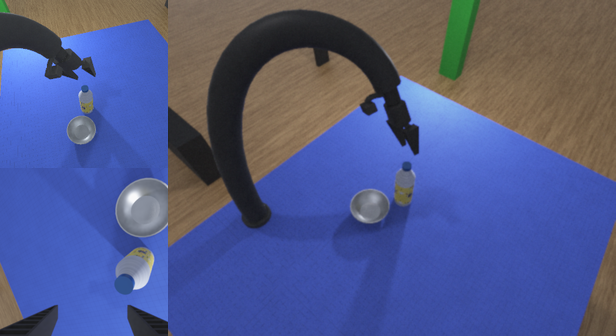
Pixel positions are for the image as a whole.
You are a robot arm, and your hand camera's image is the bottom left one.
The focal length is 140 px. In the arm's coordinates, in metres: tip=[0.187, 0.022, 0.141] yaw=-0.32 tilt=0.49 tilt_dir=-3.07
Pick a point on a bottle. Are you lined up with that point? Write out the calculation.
Bottle: at (134, 270)
Where the gripper would land: (116, 282)
Offset right in the image: about 0.021 m
Offset up in the image: about 0.013 m
Image right, in the arm's axes = (cos(yaw), sin(yaw)) = (cos(-0.32), sin(-0.32)) = (0.949, -0.315)
Image up, in the arm's axes = (-sin(yaw), cos(yaw)) = (0.315, 0.949)
Move = offset right * image right + offset up * image up = 0.021 * (0.949, -0.315) + 0.013 * (0.315, 0.949) = (0.024, 0.006) m
New position = tip + move = (0.187, 0.022) + (0.024, 0.006) = (0.211, 0.028) m
Distance to move = sqrt(0.024^2 + 0.006^2) = 0.025 m
Lined up (within 0.02 m)? 0.025 >= 0.02, so no
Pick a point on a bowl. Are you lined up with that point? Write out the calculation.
Bowl: at (145, 207)
Where the gripper would land: (116, 282)
Offset right in the image: about 0.012 m
Offset up in the image: about 0.129 m
Image right, in the arm's axes = (cos(yaw), sin(yaw)) = (cos(-0.32), sin(-0.32)) = (0.949, -0.315)
Image up, in the arm's axes = (-sin(yaw), cos(yaw)) = (0.315, 0.949)
Move = offset right * image right + offset up * image up = 0.012 * (0.949, -0.315) + 0.129 * (0.315, 0.949) = (0.052, 0.119) m
New position = tip + move = (0.187, 0.022) + (0.052, 0.119) = (0.239, 0.141) m
Distance to move = sqrt(0.052^2 + 0.119^2) = 0.130 m
Lined up (within 0.02 m)? 0.130 >= 0.02, so no
